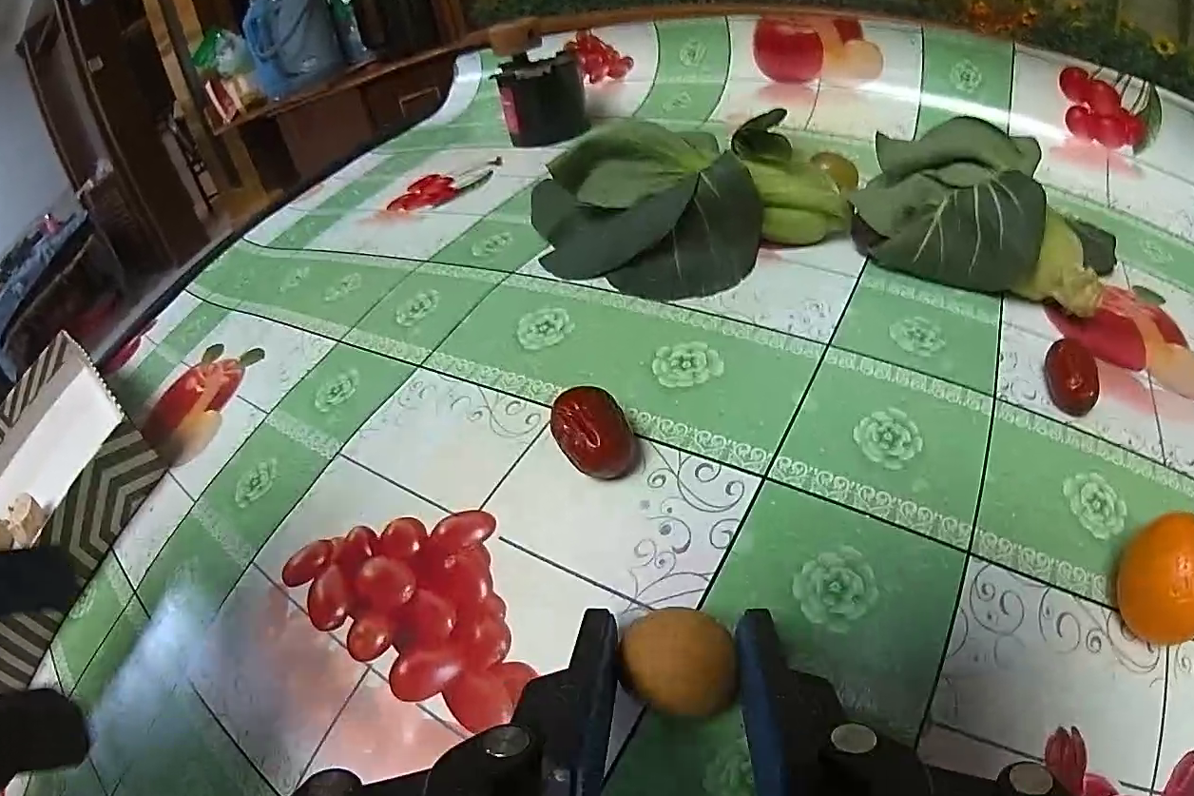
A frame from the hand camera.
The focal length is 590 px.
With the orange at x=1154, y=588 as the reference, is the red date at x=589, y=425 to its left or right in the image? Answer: left
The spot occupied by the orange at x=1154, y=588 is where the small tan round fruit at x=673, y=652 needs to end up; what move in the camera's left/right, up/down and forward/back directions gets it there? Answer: right: 115 mm / up: 7 mm / back: 6 mm
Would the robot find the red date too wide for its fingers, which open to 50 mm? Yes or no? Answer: no
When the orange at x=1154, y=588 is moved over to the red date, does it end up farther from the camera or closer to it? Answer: farther
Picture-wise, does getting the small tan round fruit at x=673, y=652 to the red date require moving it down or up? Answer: up
